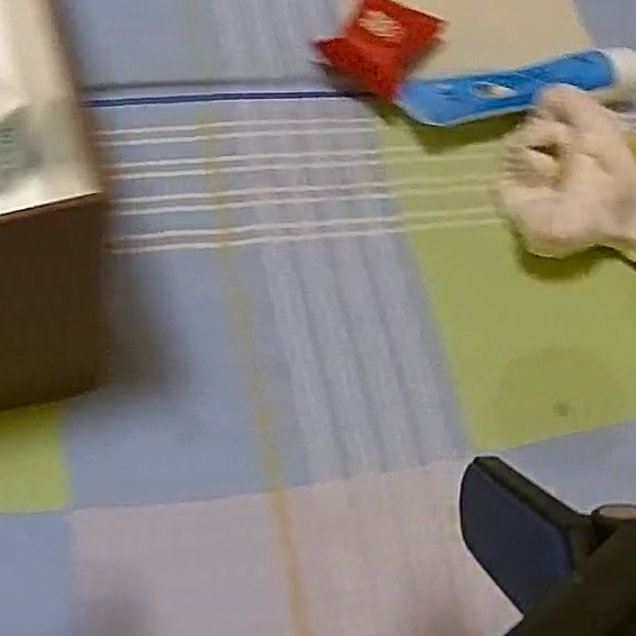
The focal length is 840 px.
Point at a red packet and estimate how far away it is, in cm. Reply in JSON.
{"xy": [380, 36], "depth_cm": 36.5}
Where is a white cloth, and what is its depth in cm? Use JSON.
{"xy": [574, 189], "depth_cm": 31.2}
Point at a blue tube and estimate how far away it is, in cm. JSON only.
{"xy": [519, 85], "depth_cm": 38.4}
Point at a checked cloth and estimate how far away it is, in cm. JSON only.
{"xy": [341, 338], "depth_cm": 31.5}
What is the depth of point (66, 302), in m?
0.225
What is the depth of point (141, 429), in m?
0.286
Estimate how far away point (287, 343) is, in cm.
31.1
